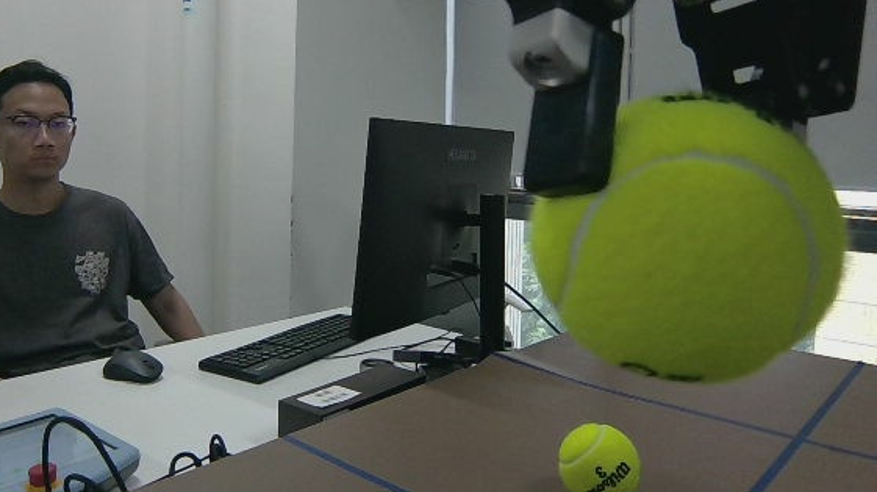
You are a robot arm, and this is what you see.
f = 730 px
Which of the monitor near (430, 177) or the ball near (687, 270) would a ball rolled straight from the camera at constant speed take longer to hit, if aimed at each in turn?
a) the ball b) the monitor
b) the monitor
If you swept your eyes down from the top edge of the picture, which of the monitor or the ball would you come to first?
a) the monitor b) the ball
a) the monitor
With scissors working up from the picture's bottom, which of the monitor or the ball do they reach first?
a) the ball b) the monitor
a) the ball
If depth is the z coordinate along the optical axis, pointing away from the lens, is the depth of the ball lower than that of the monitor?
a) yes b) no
a) yes
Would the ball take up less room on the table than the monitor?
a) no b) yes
b) yes
